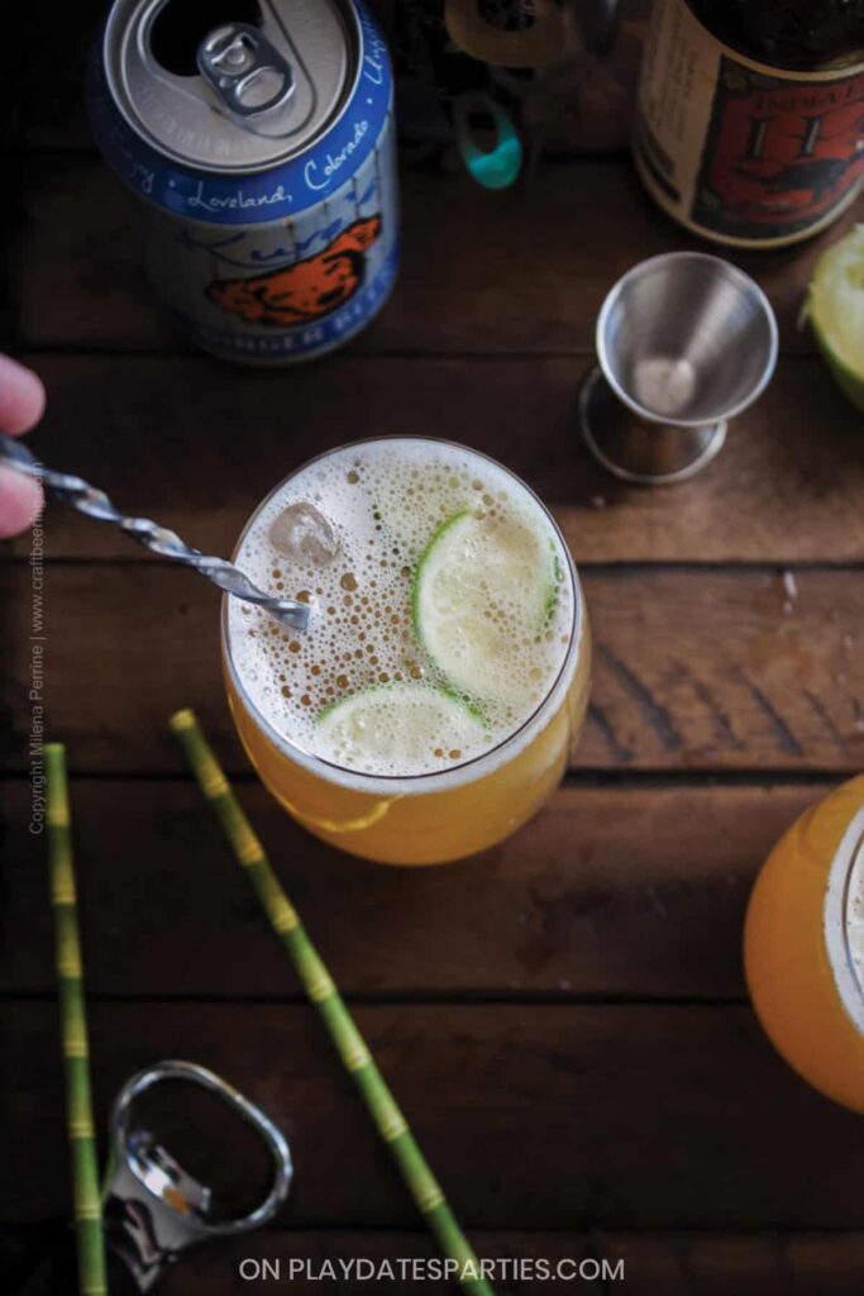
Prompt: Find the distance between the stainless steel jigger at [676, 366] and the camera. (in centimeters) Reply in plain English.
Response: Seen from the camera, the stainless steel jigger at [676, 366] lies at a depth of 55.7 centimeters.

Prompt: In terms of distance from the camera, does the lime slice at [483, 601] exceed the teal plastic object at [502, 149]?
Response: no

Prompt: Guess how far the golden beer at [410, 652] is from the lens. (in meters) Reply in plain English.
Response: The z-distance from the camera to the golden beer at [410, 652] is 0.458 meters.

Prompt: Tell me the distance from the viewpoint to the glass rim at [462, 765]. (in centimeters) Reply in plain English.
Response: The range from the camera to the glass rim at [462, 765] is 44.2 centimeters.

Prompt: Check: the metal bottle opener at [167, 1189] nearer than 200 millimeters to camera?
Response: no

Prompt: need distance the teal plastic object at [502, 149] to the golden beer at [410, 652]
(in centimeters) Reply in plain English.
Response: A straight line from the teal plastic object at [502, 149] to the golden beer at [410, 652] would be 16.0 centimeters long.

